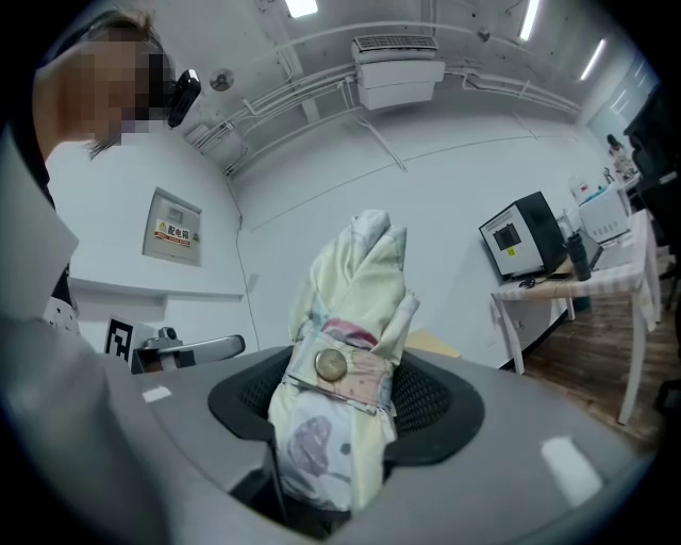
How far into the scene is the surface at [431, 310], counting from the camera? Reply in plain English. It's roughly 1.09 m from the lens.
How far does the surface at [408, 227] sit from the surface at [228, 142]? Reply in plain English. Around 2.06 m, point to point.
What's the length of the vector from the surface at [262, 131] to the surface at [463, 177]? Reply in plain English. Approximately 2.18 m.
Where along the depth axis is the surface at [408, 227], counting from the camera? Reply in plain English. Roughly 1.23 m.
